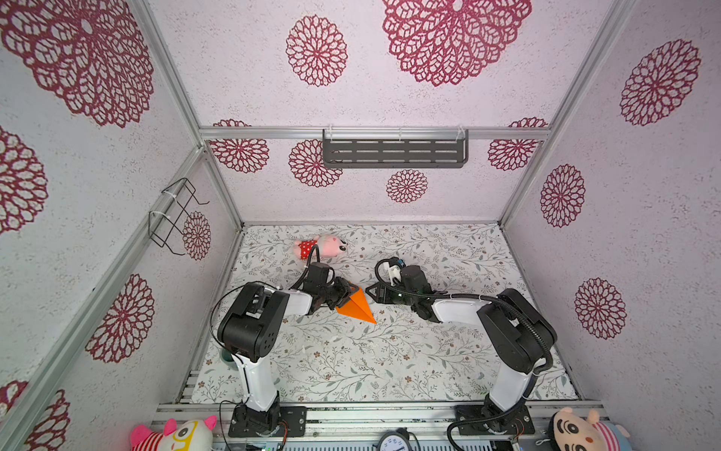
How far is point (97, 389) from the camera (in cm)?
59.9
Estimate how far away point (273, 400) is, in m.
0.657
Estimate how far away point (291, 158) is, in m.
1.045
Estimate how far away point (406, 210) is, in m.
1.248
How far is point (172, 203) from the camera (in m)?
0.794
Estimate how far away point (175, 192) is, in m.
0.806
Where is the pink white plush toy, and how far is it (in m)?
(191, 435), 0.671 m
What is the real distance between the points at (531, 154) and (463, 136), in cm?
30.1
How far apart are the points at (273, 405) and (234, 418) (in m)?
0.180
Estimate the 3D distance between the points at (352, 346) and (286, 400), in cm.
24.0
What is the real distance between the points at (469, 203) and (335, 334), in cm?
79.5
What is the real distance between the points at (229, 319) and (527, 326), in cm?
52.4
